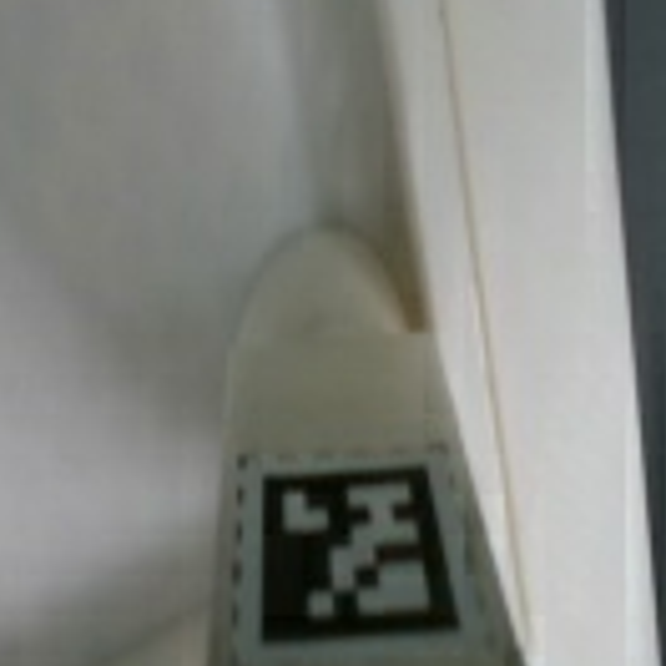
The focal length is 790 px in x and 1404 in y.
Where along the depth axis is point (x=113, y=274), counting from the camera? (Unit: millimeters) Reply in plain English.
Around 138 mm.
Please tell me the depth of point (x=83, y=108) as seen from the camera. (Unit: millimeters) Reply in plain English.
Roughly 132 mm from the viewpoint.
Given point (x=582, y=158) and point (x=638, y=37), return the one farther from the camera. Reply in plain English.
The more distant is point (x=638, y=37).
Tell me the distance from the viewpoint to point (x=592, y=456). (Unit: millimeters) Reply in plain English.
Maybe 125 mm.
